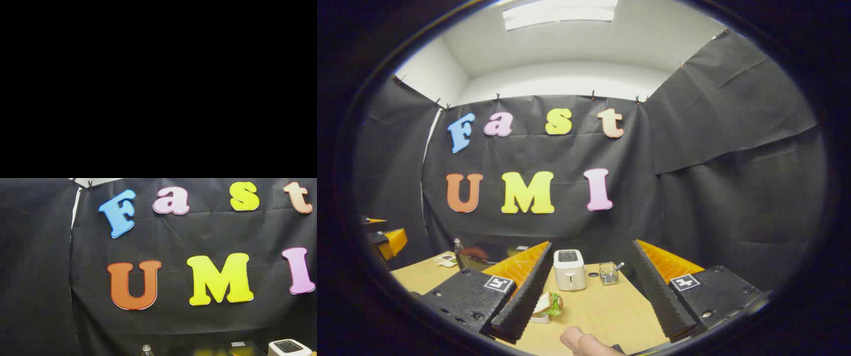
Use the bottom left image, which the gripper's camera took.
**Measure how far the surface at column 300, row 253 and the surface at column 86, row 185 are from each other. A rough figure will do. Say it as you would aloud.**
One thousand six hundred eleven millimetres

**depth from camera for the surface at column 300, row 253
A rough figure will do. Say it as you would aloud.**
Seven hundred seventy-nine millimetres

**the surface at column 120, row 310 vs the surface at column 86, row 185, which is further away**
The surface at column 86, row 185

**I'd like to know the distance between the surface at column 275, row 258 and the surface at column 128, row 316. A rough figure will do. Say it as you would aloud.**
Eight hundred seventy-nine millimetres

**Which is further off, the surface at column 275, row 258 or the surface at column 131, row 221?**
The surface at column 131, row 221

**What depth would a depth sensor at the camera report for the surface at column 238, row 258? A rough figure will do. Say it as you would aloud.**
Eight hundred ninety-three millimetres

